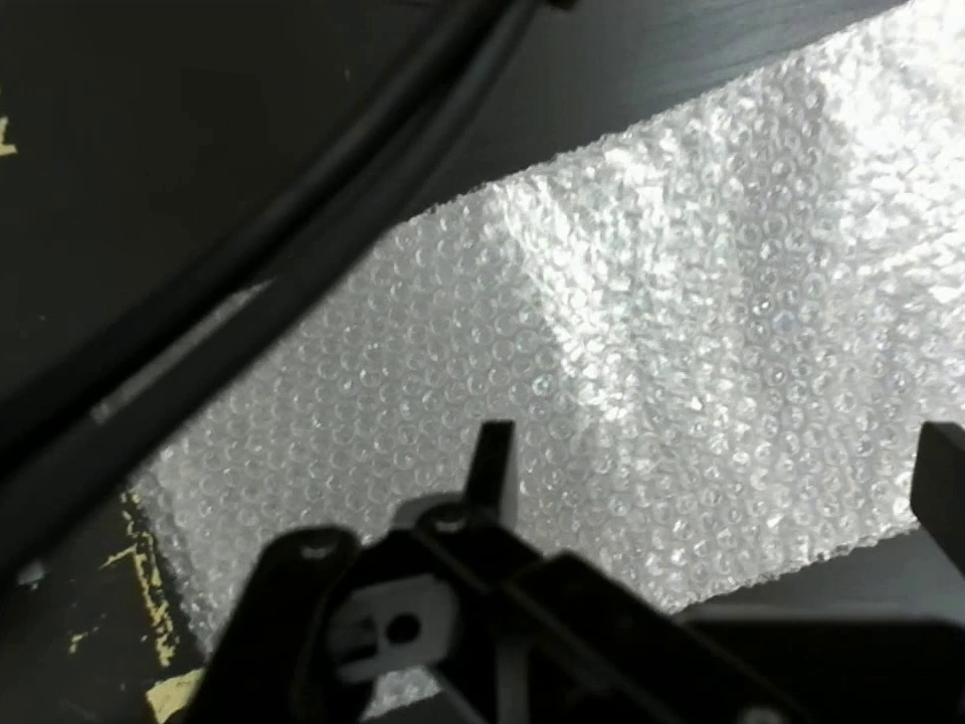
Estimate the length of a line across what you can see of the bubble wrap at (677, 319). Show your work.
Physical span ≈ 21.7 cm
Edge pixels: (613, 136), (769, 576)
Apparent span = √((769 − 613)² + (576 − 136)²) = 467 px
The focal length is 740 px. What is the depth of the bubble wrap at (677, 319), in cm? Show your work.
Distance = focal length × physical span ÷ apparent span = 740 × 21.7 ÷ 467 = 34.4 cm
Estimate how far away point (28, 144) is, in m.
0.364
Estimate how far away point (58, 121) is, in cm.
36.2
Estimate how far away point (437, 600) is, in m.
0.113
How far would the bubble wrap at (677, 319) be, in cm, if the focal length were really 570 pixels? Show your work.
Distance = focal length × physical span ÷ apparent span = 570 × 21.7 ÷ 467 = 26.5 cm
